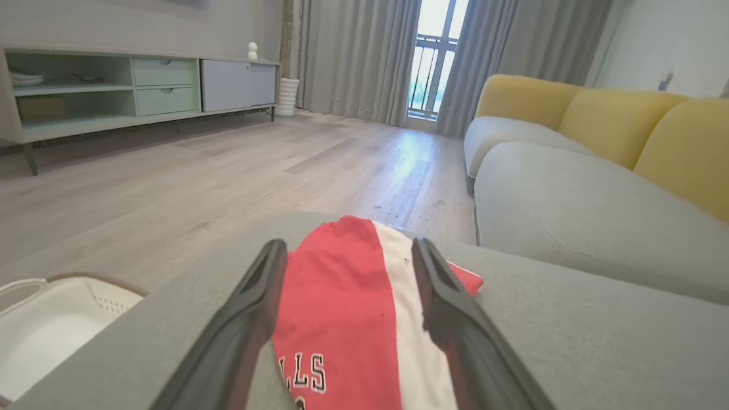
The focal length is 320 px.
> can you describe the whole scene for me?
it's a living room seen from between two dark gripper fingers, with a red and white piece of clothing lying on a grey surface in front. a yellow and grey sofa is on the right, a low cabinet is along the left wall, and a white basket sits at the lower left. at the back there are grey curtains around a narrow window, with a pale wood floor in between.
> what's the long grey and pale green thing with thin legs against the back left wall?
a low tv cabinet
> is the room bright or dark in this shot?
bright, with daylight coming in
> Estimate the distance between the camera and the point at (276, 8).
Approximately 311.4 cm.
> Not the pixel distance, the real one: how far is the garment near (347, 328) from the point at (276, 8)?
About 360.7 cm, straight-line.
